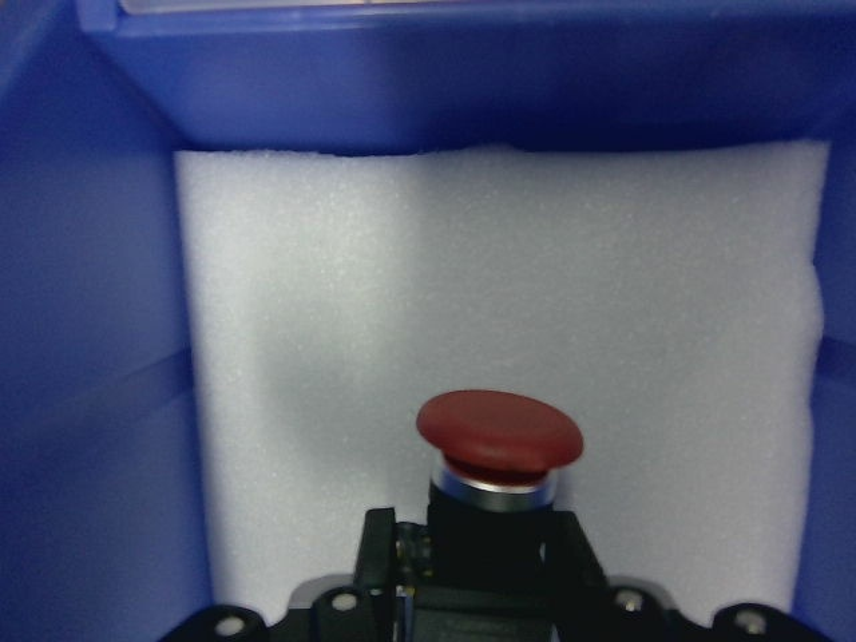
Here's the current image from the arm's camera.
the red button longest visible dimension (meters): 0.037
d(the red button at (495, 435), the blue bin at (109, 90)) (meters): 0.112
